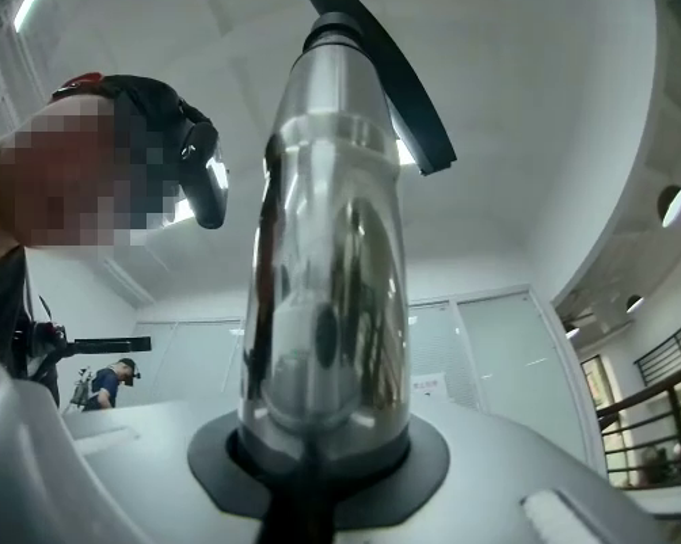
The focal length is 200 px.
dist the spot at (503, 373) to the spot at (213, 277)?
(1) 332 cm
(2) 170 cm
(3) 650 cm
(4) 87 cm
(1)
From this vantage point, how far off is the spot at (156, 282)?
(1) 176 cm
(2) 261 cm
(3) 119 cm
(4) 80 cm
(2)
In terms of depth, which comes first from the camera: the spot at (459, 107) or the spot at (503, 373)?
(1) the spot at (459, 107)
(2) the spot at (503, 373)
(2)
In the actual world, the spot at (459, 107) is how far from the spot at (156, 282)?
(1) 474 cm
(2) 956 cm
(1)
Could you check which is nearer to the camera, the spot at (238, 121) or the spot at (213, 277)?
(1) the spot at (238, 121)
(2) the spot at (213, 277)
(1)
